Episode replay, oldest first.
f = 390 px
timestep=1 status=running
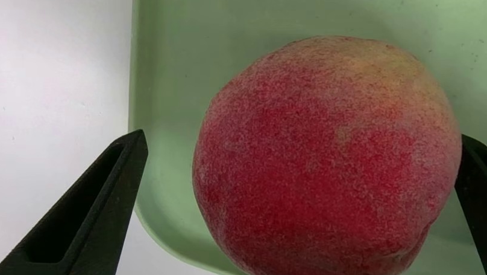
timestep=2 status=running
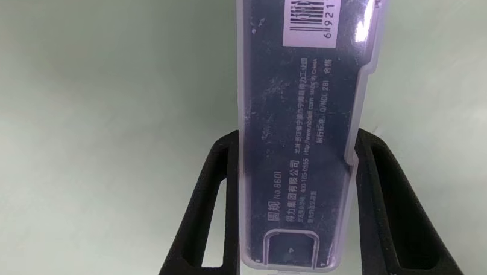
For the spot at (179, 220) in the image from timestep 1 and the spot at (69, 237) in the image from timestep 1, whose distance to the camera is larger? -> The spot at (179, 220) in the image from timestep 1.
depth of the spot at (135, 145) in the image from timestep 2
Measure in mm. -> 170 mm.
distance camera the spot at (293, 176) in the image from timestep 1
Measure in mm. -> 79 mm.
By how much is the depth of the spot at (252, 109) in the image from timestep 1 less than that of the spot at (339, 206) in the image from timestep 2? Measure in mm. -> 31 mm.
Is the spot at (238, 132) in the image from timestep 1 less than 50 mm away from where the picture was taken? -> No.
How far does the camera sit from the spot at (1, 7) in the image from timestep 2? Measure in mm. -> 146 mm.
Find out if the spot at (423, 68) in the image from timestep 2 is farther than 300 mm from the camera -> No.
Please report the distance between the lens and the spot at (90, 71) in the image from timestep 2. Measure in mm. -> 154 mm.
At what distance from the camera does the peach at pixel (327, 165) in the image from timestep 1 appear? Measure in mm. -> 78 mm.
